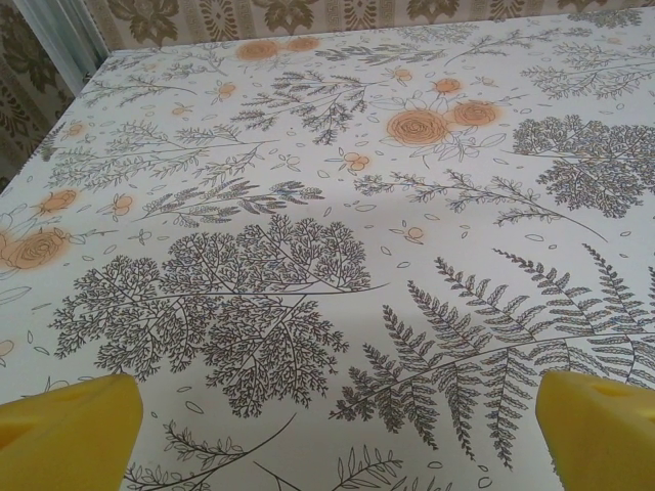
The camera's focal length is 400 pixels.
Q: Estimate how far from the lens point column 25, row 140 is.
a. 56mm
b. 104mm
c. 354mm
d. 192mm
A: c
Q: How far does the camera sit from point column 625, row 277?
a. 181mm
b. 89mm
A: a
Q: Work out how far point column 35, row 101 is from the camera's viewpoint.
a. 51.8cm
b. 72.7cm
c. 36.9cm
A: c
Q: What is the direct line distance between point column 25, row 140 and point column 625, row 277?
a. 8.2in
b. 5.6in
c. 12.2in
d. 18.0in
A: d
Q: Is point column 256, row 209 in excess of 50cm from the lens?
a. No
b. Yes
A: a
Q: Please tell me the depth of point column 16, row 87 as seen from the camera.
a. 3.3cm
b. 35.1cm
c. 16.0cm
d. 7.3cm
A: b
